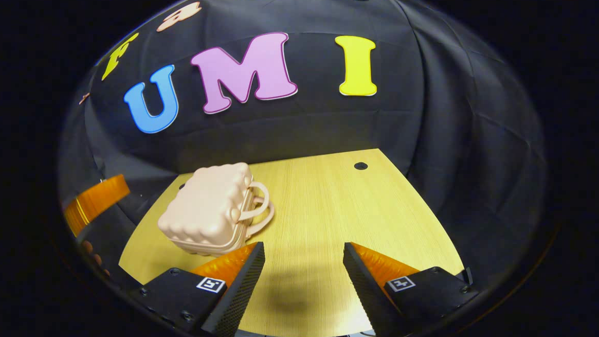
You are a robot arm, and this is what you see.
The range offset of point (335, 107) beyond the closed suitcase at (211, 215) is 11.3 inches.
Along the camera's viewing axis, the table at (340, 205) is 18.7 inches out.
The distance between the lens and point (332, 164) is 26.3 inches.
